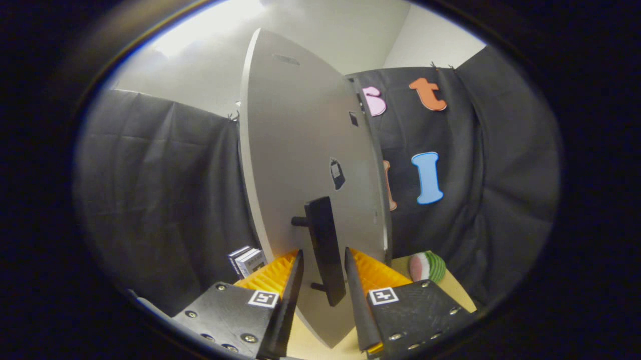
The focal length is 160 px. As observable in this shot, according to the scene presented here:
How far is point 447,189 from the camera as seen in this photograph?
2.119 ft

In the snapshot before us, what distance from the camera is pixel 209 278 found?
2.031ft

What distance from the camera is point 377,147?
0.39 metres

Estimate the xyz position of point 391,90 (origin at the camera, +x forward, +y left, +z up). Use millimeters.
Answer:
(666, -347, 575)

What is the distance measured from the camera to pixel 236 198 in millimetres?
928

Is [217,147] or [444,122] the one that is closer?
[444,122]

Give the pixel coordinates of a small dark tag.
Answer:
(337, 174)

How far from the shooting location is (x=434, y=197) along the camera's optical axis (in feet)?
2.24

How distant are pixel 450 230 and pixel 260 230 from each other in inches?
36.67

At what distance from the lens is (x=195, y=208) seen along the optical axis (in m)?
0.67

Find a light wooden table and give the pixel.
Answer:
[450,285]

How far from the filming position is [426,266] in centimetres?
49.3

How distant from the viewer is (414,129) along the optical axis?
666 millimetres

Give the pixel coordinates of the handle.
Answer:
(325, 250)

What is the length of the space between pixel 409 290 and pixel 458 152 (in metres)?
0.84

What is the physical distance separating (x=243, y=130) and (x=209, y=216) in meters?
0.88

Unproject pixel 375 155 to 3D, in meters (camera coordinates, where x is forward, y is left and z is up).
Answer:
(0.393, -0.128, 0.090)

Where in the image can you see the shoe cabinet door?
[300, 165]

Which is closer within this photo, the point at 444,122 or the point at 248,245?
the point at 444,122

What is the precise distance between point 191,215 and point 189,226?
68mm

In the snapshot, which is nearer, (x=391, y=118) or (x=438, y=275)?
(x=438, y=275)
